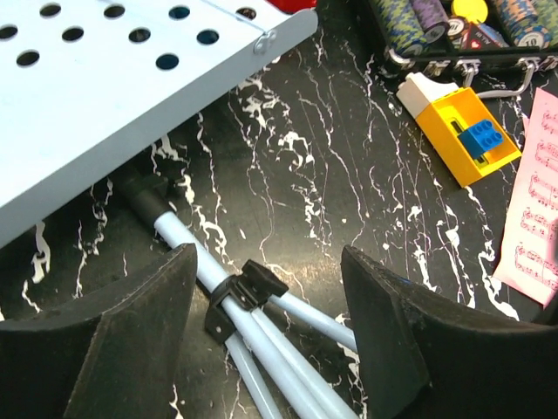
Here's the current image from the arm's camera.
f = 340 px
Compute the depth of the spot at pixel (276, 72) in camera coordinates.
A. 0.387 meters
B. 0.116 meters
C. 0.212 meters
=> A.
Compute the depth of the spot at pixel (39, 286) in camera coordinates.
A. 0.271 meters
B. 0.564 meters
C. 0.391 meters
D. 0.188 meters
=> A.
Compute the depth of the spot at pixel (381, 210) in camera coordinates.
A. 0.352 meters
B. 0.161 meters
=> A.
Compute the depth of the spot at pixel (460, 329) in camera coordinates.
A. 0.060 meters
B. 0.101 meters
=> A.
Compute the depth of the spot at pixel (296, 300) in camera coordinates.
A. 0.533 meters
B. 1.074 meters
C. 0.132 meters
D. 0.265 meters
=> D.
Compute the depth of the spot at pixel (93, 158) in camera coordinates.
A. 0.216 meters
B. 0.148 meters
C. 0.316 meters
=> A.
